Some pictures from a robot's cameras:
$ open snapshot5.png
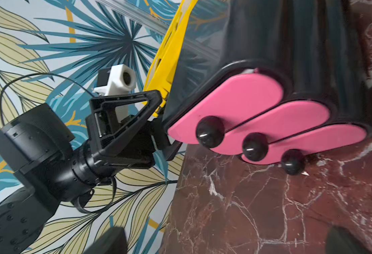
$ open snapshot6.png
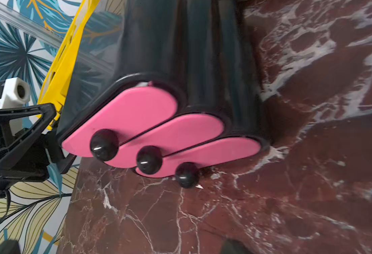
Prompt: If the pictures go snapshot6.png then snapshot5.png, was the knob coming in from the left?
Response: Yes.

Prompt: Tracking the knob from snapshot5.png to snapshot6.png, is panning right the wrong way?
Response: Yes.

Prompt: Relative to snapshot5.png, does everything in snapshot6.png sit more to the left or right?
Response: Left.

